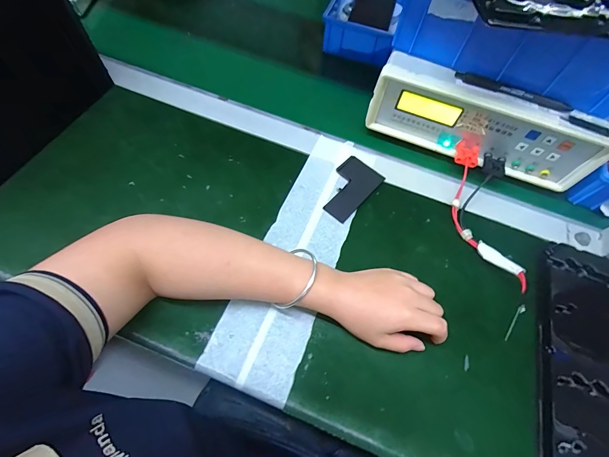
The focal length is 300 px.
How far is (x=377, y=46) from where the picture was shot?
52.1cm

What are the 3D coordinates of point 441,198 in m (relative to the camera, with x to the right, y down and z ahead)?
(0.191, -0.041, 0.421)

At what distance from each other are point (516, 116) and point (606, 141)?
9.9 cm

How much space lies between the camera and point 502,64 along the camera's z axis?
36.3 cm

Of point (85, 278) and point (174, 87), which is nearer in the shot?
point (85, 278)

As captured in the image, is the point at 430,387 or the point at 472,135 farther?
the point at 472,135

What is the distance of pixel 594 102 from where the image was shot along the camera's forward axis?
1.151 feet

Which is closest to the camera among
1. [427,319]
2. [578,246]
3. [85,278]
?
[85,278]

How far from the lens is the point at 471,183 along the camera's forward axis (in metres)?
0.412

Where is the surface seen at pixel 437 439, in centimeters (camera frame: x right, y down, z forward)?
(12.4, 19.7, 28.2)

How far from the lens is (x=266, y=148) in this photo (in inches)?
17.23

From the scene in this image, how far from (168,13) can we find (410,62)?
648 mm

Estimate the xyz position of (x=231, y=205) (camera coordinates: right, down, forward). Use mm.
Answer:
(-93, -29, 386)

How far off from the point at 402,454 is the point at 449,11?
0.464 metres

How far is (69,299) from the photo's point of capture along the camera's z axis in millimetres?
225

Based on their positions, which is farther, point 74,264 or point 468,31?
point 468,31

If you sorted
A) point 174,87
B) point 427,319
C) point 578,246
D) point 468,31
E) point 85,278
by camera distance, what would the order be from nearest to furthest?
point 85,278 → point 427,319 → point 468,31 → point 578,246 → point 174,87

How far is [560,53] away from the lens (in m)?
0.329

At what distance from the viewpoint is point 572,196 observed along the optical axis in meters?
0.424

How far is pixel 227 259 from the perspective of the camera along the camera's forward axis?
11.40 inches

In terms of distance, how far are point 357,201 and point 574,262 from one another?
10.83 inches

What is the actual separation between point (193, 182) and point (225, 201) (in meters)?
0.056
